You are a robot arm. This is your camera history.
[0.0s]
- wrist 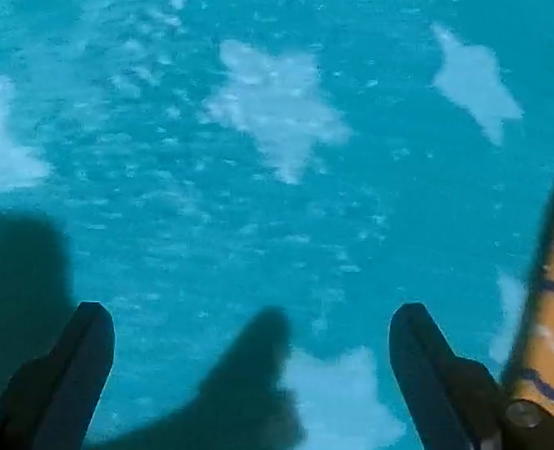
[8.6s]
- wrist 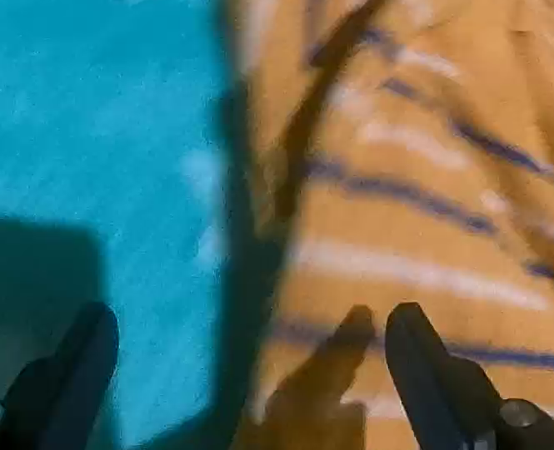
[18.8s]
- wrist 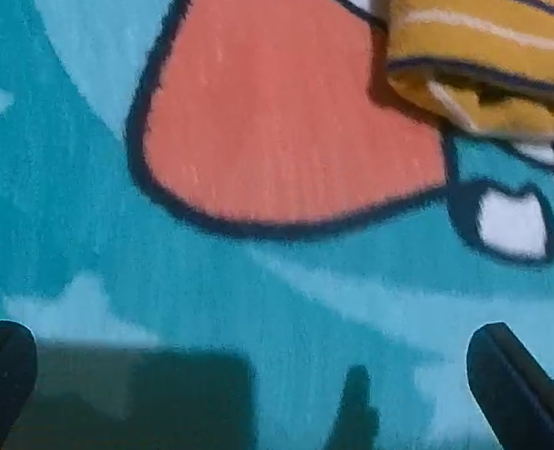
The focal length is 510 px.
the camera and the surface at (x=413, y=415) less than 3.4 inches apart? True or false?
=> false
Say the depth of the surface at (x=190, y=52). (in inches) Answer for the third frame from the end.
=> 6.9 inches
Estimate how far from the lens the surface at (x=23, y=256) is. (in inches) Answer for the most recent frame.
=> 6.9 inches
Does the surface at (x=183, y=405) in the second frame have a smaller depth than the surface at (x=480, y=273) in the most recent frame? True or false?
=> true
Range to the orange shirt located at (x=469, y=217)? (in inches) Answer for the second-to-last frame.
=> 6.8 inches
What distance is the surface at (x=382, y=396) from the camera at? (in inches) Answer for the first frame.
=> 7.1 inches
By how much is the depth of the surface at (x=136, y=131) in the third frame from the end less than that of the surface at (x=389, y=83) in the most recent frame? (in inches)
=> 2.4 inches
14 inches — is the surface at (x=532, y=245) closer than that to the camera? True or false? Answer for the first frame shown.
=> true
